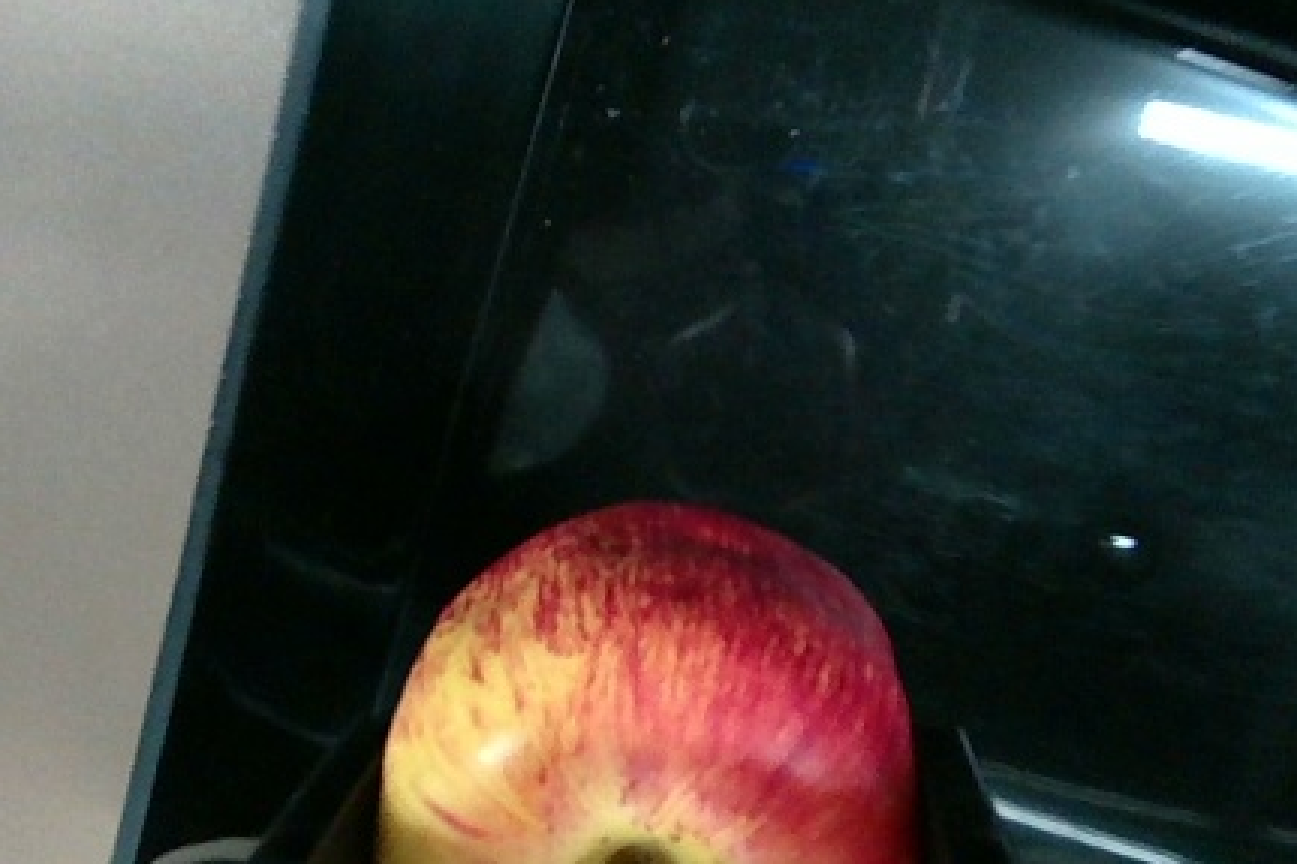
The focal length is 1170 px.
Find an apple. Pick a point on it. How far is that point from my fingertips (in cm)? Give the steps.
Where the fingertips would meet: at (655, 821), depth ≈ 16.4 cm
Apple: at (645, 763), depth ≈ 12.7 cm
Ahead = object depth − fingertip depth = 12.7 − 16.4 = -3.7 cm
Right of the fingertips ≈ 0.1 cm
Down from the fingertips ≈ -2.0 cm
Straight-line distance = √(ahead² + right² + down²) = √((-3.7)² + 0.1² + (-2.0)²) = 4.2 cm
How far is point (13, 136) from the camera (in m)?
0.261
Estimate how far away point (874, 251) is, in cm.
24.7
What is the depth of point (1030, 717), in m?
0.266
